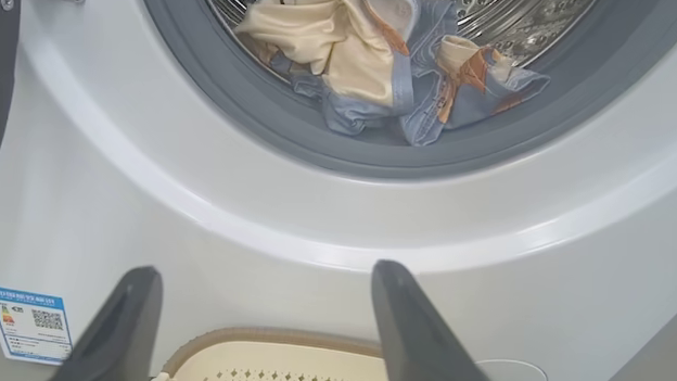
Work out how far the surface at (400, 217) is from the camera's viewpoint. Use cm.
The camera is 39.8 cm from the surface at (400, 217).

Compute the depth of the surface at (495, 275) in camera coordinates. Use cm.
I'd say 41.3 cm.

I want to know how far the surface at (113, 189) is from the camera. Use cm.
The depth is 34.6 cm.

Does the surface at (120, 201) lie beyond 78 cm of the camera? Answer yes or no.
No

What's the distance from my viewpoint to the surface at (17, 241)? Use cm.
About 37.8 cm.

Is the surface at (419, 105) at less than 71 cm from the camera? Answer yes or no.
Yes

